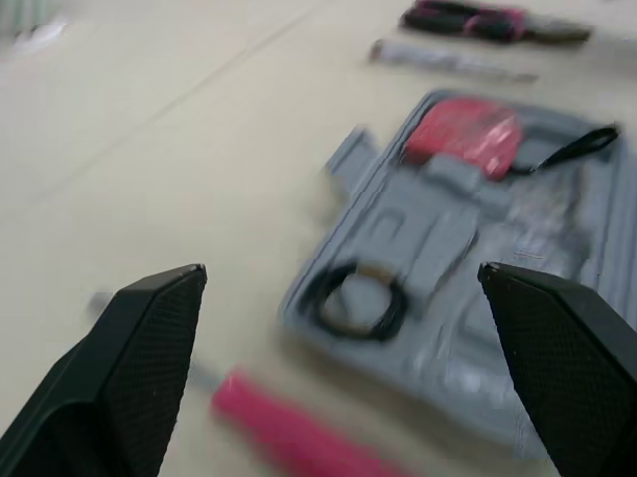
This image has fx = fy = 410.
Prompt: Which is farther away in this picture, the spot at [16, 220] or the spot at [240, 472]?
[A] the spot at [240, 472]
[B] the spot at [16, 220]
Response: B

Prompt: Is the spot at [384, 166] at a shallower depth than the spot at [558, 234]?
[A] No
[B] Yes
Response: A

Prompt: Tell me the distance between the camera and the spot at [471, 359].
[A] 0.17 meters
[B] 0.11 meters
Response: A

